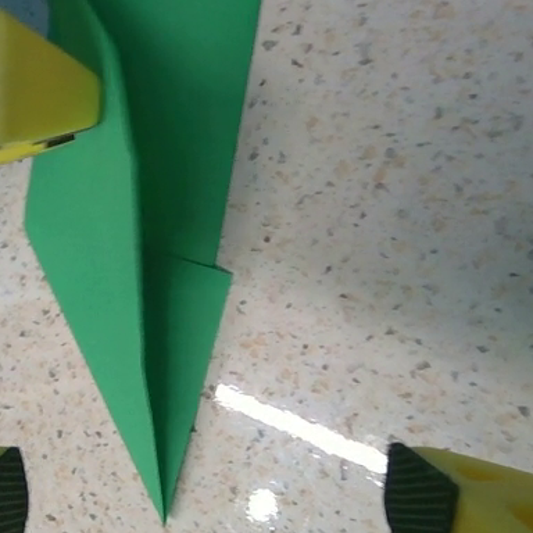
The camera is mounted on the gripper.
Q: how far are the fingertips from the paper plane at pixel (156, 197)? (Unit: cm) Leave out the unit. 11.7
